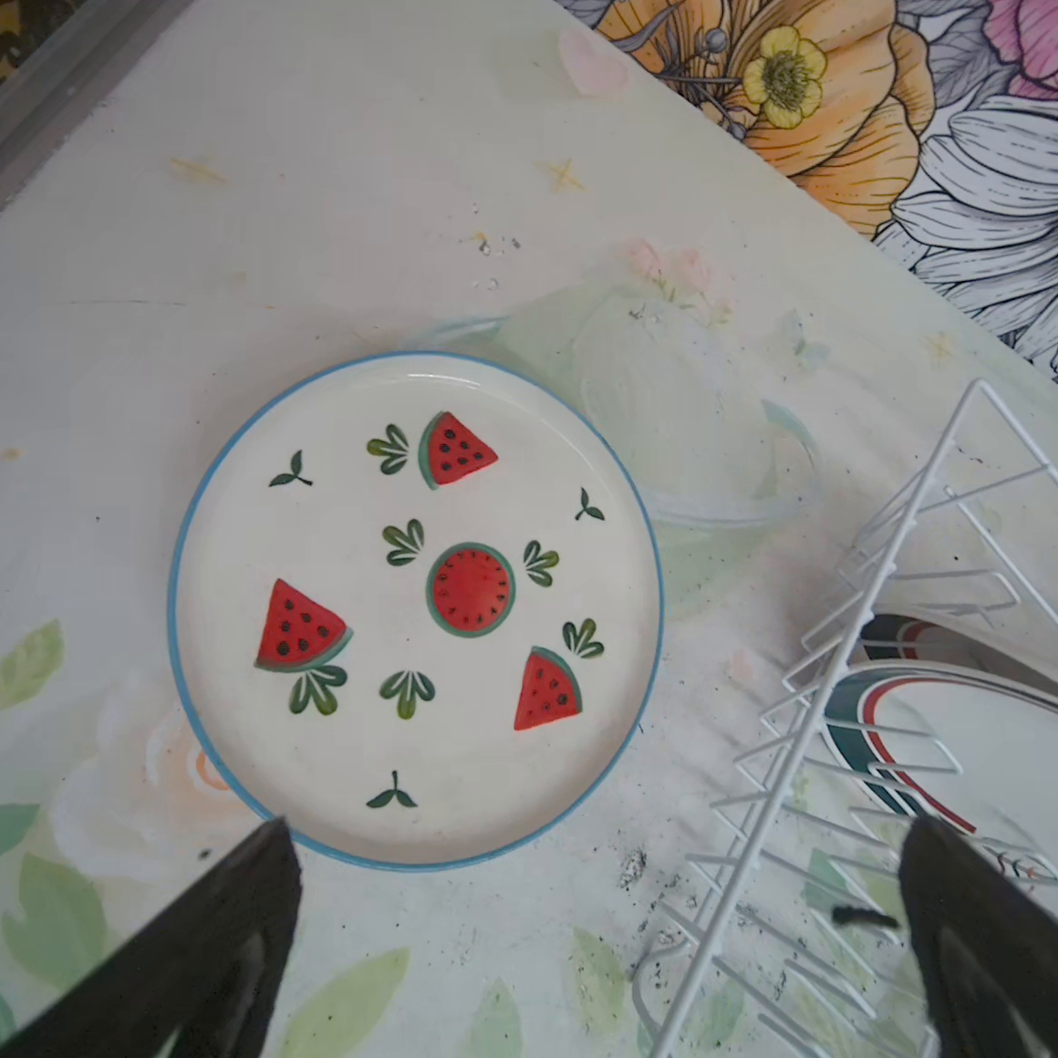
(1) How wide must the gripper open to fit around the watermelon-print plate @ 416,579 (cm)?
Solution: 20.4 centimeters.
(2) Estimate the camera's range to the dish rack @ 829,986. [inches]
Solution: 12.7 inches.
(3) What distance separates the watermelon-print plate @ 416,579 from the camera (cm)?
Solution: 27.2 centimeters.
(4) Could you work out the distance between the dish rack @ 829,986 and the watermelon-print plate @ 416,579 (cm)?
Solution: 29.3 centimeters.
